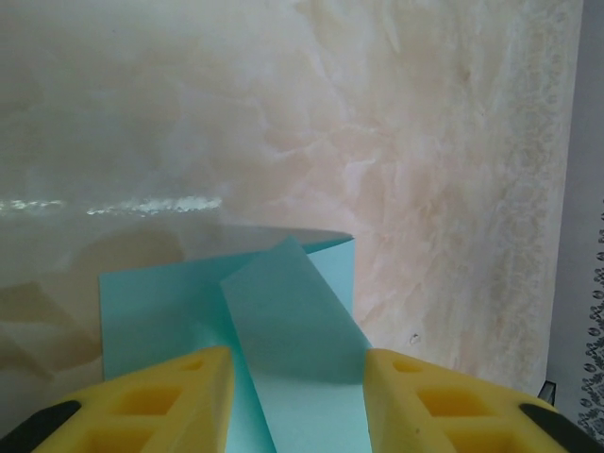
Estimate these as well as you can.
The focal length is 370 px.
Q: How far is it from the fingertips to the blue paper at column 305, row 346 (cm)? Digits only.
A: 0.5
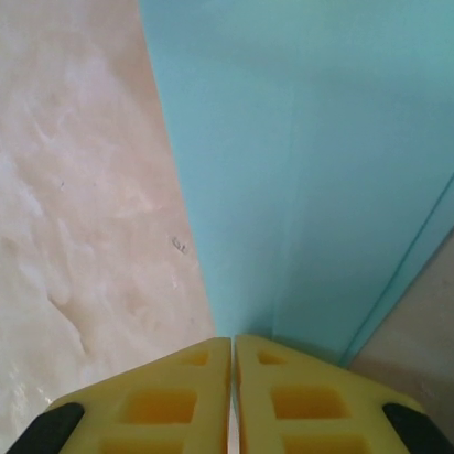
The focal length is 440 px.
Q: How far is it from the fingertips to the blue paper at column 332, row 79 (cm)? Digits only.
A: 6.1
